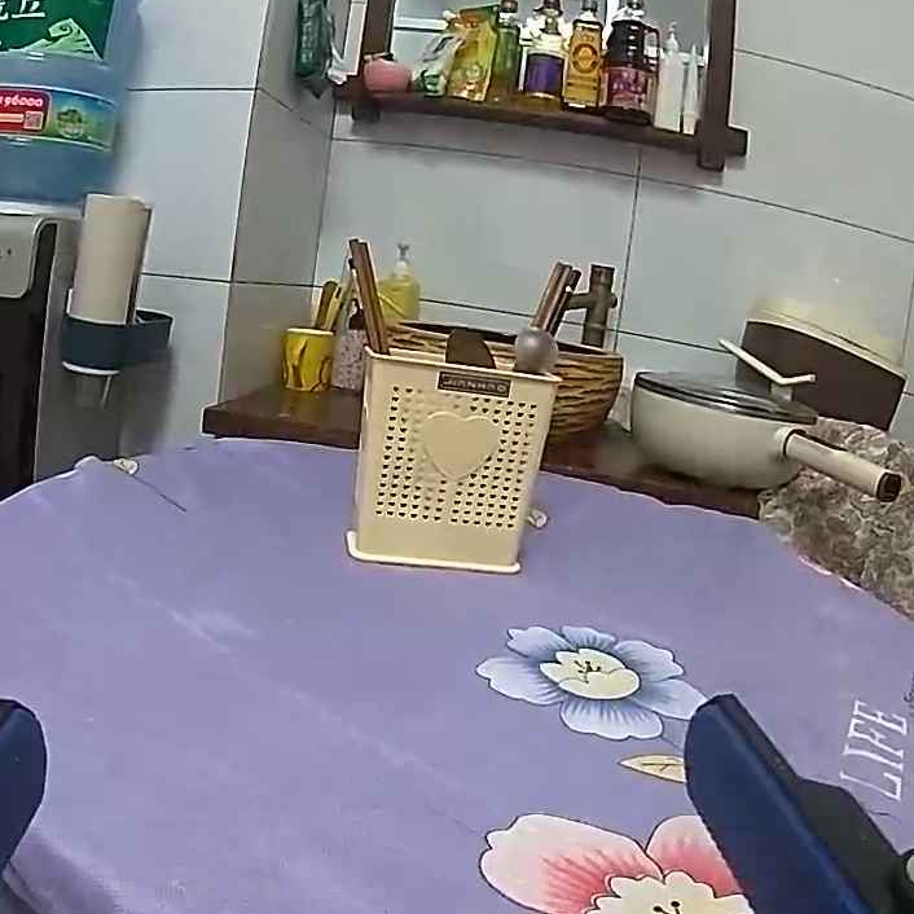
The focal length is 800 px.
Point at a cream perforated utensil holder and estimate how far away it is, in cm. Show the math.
Position in the image: (452, 438)
Edges: (359, 454), (536, 473)
Size in pixels = sqrt((536 - 359)^2 + (473 - 454)^2) = 178 px
Physical size: about 13.4 cm
Distance = focal length * physical size / size in pixels = 800 * 13.4 / 178 = 60.2 cm
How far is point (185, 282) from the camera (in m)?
1.167
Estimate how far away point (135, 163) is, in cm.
114.4
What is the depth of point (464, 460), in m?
0.579
